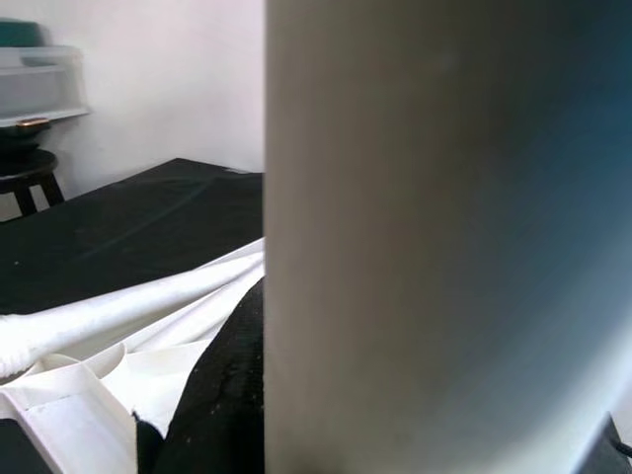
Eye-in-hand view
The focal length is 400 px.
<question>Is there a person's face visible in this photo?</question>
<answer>No, there isn't.</answer>
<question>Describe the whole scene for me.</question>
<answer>A large, blurry grey object with a bluish tint fills much of the right side of the view. To its left are a black surface and some white items, including long folded-looking pieces and a shallow tray-like piece. Behind them are a pale wall, a dark stool and white shelf-like storage.</answer>
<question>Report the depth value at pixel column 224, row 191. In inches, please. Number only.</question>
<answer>31.6</answer>
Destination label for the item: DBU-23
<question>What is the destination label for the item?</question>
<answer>The destination label is DBU-23.</answer>
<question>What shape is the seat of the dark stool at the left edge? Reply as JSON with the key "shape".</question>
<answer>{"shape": "round"}</answer>
